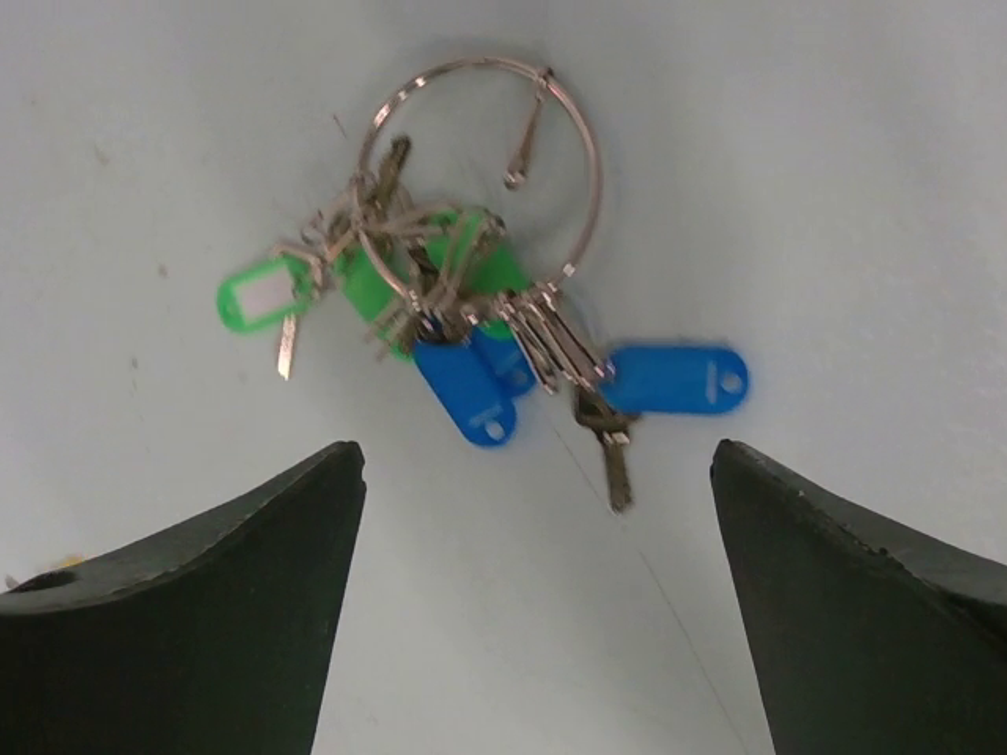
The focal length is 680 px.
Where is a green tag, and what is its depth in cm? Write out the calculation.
Location: (263, 294)
Edge pixels: (254, 267), (278, 321)
Apparent span = sqrt((278 - 254)^2 + (321 - 267)^2) = 59 px
Physical span ≈ 2.3 cm
Depth = focal length * physical span / apparent span = 680 * 2.3 / 59 = 26.5 cm
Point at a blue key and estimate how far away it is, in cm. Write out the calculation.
Location: (675, 378)
Edge pixels: (612, 379), (748, 379)
Apparent span = 748 - 612 = 136 px
Physical span ≈ 4.3 cm
Depth = focal length * physical span / apparent span = 680 * 4.3 / 136 = 21.5 cm
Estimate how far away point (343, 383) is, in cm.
26.8
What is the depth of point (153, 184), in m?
0.272
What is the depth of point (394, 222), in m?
0.237
